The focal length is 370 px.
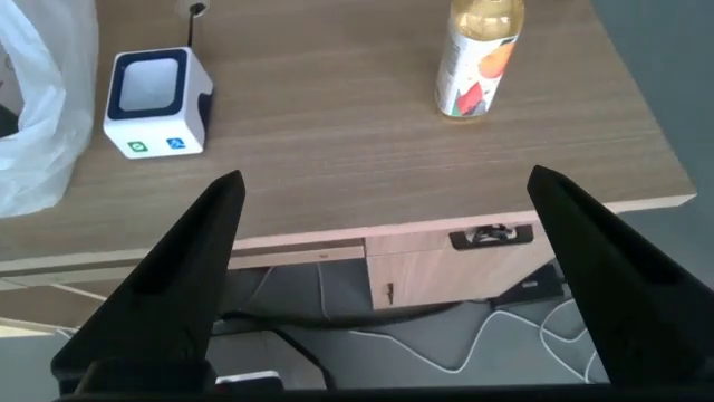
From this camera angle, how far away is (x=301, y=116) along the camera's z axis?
0.46 metres

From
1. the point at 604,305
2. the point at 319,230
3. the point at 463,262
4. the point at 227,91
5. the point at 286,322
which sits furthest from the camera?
the point at 286,322

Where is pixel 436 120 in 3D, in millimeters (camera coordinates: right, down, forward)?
(100, -99, 451)

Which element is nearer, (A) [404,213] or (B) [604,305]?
(B) [604,305]

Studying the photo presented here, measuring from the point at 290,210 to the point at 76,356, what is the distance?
0.34 meters

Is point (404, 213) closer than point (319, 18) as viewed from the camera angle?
Yes

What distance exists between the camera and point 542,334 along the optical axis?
1.04 metres

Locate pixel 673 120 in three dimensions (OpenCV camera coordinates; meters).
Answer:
(1.156, -0.291, 1.321)

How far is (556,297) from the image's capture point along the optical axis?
1.06m

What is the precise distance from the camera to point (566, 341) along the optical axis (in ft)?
3.38

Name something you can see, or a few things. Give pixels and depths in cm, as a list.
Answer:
- bag (32, 113): 34.6 cm
- scanner (156, 103): 40.4 cm

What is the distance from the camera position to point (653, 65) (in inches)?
56.99

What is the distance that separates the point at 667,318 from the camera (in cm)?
6.7

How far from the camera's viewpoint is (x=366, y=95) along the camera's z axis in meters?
0.47

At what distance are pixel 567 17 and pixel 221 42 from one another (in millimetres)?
508

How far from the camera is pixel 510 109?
1.499 ft

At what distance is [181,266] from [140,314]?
0.01 m

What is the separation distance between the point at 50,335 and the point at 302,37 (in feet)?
3.72
